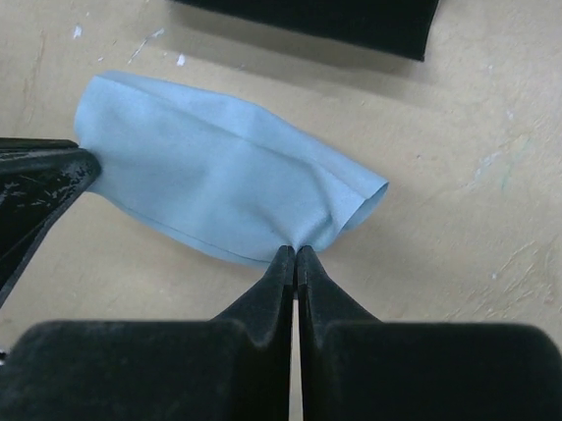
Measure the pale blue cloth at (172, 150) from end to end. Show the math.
Actual size ≈ 11.7 cm
Edges: (79, 104), (339, 234)
Apparent size = √((339 - 79)² + (234 - 104)²) = 291 px
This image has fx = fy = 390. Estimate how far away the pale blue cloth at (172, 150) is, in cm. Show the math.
Depth = focal length · actual size / apparent size = 390 · 11.7 / 291 = 15.7 cm
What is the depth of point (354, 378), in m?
0.03
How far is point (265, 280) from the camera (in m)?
0.11
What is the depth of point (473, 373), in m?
0.03
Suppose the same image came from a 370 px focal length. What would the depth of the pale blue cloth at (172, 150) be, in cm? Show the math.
Depth = focal length · actual size / apparent size = 370 · 11.7 / 291 = 14.9 cm
